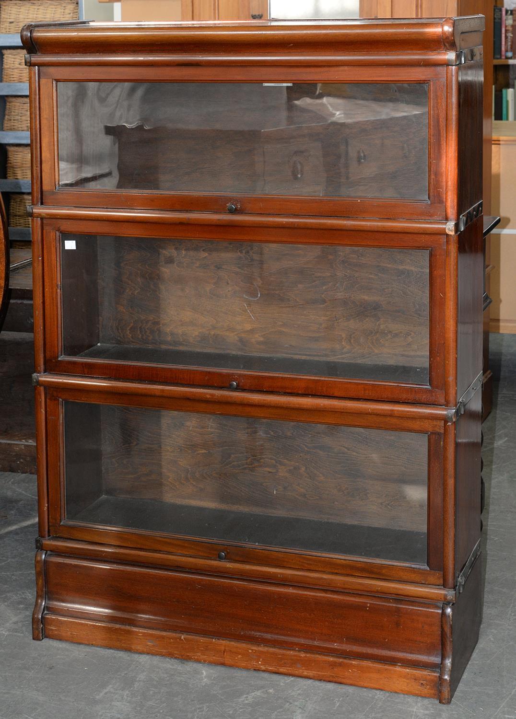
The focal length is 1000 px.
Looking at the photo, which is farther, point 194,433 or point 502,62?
point 502,62

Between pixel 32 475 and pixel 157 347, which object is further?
pixel 32 475

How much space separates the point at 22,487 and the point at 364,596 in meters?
1.80

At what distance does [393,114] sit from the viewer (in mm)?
2170

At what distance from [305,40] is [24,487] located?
224 cm

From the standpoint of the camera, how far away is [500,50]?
6.18 metres

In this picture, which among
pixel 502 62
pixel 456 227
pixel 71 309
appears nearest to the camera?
pixel 456 227

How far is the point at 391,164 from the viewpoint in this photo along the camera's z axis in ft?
7.22

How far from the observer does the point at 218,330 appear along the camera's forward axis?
2.51 meters

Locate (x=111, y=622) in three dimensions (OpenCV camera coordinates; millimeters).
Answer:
(-384, 687, 2605)

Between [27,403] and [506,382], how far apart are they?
2448 mm

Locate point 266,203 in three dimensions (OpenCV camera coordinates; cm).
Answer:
(2, -36, 228)

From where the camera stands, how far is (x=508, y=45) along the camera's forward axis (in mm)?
6168

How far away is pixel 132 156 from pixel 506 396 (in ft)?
9.51

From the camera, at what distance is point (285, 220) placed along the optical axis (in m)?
2.26

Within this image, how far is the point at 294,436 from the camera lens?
8.19 feet

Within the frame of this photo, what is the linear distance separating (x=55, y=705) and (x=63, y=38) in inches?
61.5

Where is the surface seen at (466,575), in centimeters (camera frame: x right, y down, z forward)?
(51, 53, 243)

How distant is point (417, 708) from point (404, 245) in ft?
3.52

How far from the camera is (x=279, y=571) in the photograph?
95.8 inches

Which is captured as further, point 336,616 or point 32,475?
point 32,475

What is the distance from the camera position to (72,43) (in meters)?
2.32

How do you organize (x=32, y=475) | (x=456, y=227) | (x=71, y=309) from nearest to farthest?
(x=456, y=227) < (x=71, y=309) < (x=32, y=475)
